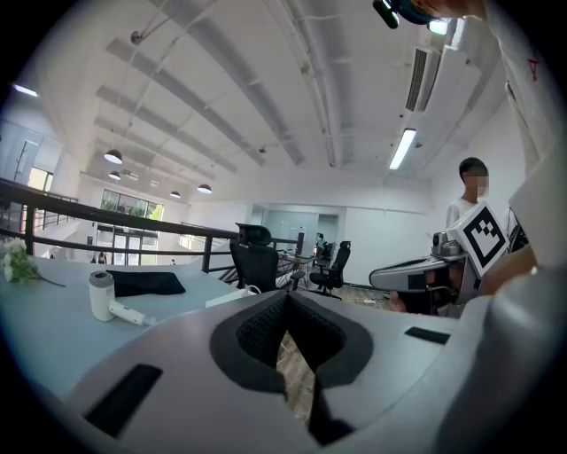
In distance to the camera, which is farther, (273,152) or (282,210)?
(282,210)

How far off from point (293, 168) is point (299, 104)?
2.313 meters

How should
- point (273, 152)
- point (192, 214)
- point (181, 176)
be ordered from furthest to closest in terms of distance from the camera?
point (192, 214)
point (181, 176)
point (273, 152)

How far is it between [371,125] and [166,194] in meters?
7.663

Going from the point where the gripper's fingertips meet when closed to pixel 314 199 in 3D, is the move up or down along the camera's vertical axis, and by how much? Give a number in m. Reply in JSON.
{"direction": "up", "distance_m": 0.799}

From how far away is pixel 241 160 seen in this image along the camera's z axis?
469.5 cm

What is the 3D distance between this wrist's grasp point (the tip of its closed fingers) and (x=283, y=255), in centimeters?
228.4

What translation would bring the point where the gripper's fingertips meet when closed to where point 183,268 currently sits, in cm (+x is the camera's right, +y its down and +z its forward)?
(-66.3, 23.2, 60.0)

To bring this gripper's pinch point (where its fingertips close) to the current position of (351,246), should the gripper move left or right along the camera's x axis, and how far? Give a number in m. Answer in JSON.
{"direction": "right", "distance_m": 1.767}

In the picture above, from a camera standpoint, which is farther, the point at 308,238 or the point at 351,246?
the point at 308,238

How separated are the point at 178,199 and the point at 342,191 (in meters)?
6.912

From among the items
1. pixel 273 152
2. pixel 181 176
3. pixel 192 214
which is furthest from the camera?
pixel 192 214

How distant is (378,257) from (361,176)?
2.350 m

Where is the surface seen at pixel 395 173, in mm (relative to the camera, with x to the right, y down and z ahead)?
(3131, -1445, 3058)

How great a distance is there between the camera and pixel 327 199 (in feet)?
12.402

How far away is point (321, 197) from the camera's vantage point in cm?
386.1

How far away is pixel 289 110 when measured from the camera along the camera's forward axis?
2341 millimetres

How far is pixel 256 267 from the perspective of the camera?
1.028m

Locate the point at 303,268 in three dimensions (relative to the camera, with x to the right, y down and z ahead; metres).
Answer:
(0.491, 1.263, 3.657)

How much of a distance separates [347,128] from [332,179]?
1.579 metres

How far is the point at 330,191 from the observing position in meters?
3.780

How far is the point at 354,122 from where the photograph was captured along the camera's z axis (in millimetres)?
2243

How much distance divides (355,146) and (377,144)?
55.5 cm

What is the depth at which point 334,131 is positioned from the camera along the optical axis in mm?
2414

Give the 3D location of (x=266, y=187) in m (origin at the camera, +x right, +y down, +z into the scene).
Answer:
(-0.711, -1.299, 4.649)

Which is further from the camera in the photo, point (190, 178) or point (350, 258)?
point (190, 178)

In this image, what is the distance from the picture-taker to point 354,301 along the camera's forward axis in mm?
2218
